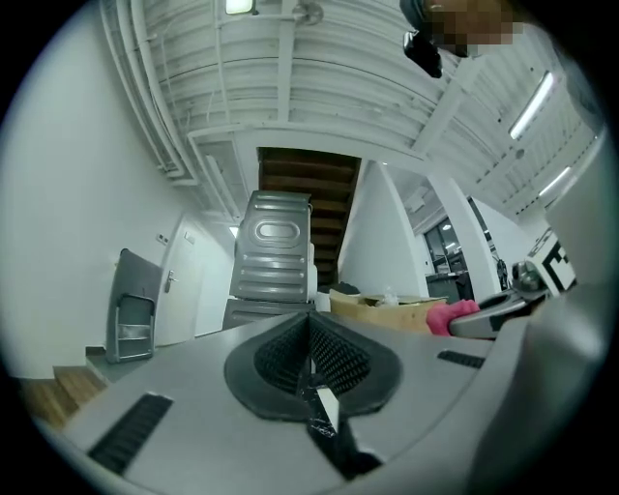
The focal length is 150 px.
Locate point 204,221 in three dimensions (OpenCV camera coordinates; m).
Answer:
(-2.036, -0.419, 2.542)

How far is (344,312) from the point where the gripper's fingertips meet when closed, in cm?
76.4

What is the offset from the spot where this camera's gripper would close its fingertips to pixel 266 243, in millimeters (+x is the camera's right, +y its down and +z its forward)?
(-276, -52, 832)

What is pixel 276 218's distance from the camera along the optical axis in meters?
1.032

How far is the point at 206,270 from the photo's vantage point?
8.672 feet

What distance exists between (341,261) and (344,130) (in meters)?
1.995

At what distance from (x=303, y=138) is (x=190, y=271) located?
105.02 inches

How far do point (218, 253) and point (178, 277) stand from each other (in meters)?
1.353

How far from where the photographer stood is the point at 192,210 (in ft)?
7.065

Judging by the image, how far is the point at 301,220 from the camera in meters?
1.047

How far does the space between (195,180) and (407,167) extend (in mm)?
2766

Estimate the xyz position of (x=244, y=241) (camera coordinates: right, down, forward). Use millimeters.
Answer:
(-419, -11, 929)

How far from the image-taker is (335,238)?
7.524 feet

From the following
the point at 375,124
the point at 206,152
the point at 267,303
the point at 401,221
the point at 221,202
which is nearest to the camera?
the point at 267,303

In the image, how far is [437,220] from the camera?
9.380 feet

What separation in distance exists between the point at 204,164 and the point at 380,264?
7.686 feet

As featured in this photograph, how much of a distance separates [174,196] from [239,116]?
1.479m

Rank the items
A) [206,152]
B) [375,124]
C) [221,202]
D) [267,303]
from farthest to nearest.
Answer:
1. [221,202]
2. [206,152]
3. [375,124]
4. [267,303]

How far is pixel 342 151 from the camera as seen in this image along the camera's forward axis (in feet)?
4.703

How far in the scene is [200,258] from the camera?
246.0 cm

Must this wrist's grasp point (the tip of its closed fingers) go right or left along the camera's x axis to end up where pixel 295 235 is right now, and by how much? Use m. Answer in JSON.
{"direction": "left", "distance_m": 0.088}

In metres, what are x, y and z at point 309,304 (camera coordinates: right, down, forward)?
(0.011, 0.359, 0.816)

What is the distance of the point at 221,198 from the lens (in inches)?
80.75

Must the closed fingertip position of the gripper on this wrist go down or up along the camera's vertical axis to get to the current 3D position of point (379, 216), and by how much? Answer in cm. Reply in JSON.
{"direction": "up", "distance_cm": 34.5}

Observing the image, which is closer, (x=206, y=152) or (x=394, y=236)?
(x=394, y=236)

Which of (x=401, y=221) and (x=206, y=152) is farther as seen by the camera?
(x=206, y=152)
